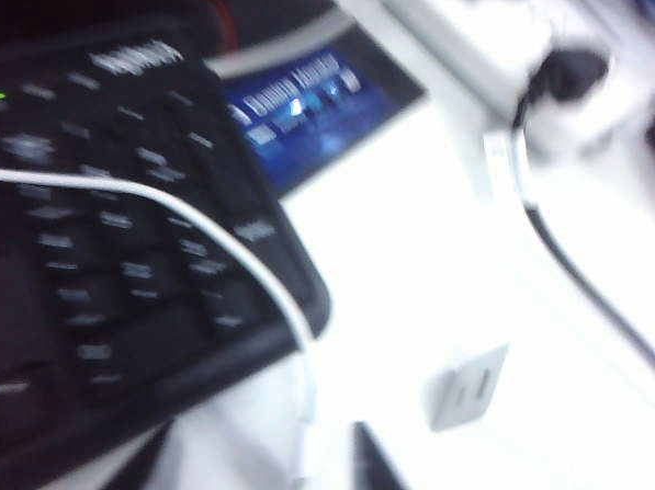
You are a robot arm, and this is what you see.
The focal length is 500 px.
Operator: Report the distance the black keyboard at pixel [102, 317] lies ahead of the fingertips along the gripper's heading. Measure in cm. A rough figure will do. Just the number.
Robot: 5
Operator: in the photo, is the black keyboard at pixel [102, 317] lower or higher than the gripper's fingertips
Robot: higher
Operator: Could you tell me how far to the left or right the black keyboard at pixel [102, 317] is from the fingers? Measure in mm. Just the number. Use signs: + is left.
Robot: 55
